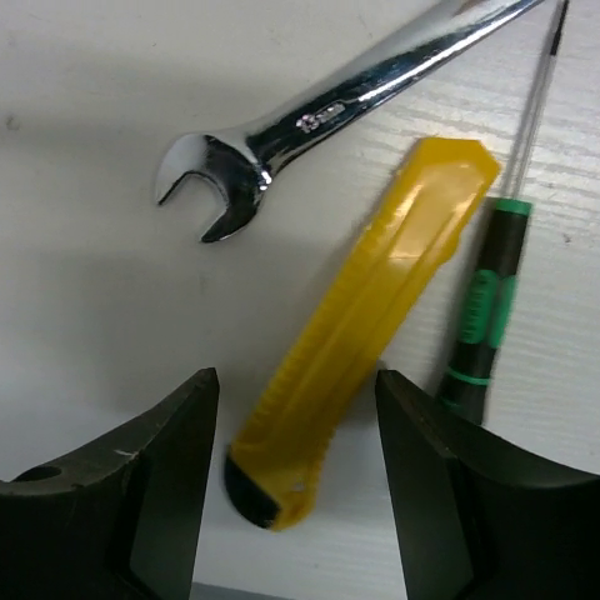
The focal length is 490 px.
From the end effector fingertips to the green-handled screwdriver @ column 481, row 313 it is 57 mm.
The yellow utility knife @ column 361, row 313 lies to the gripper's right.
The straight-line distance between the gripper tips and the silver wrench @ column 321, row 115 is 76 mm.
